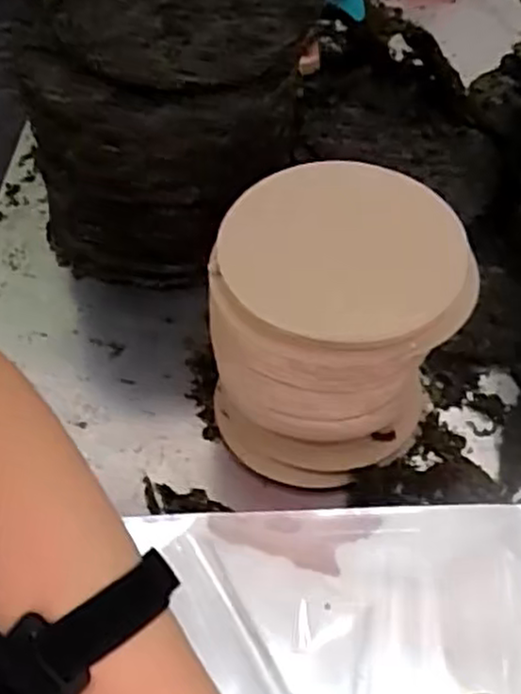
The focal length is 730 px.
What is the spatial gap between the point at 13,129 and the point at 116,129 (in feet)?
2.866

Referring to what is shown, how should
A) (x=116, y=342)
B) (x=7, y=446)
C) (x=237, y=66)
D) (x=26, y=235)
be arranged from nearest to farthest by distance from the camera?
(x=7, y=446)
(x=237, y=66)
(x=116, y=342)
(x=26, y=235)

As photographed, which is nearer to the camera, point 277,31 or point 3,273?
point 277,31

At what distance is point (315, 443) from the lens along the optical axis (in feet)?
1.656

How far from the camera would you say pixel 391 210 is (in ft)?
1.534

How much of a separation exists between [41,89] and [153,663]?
385mm

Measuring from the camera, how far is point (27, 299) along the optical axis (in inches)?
24.11

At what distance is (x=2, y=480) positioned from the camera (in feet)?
0.908

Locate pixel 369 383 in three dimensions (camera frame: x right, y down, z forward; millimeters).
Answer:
(61, 20, 414)

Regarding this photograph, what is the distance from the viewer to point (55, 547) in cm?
28.1

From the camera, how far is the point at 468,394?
1.835 ft

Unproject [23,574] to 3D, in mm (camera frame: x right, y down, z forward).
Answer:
(-91, 87, 282)

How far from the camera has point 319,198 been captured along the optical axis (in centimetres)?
47.3

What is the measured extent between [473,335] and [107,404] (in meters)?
0.283

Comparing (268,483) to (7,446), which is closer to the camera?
(7,446)

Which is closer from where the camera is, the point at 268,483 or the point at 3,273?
the point at 268,483

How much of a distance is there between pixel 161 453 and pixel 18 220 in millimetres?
290

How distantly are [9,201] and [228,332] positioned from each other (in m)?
0.368

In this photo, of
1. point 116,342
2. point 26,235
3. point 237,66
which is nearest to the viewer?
point 237,66

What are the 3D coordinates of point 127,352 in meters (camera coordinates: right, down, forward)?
(-0.104, 0.004, 0.573)

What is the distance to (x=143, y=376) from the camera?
560 mm

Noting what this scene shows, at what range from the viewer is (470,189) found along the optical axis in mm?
691
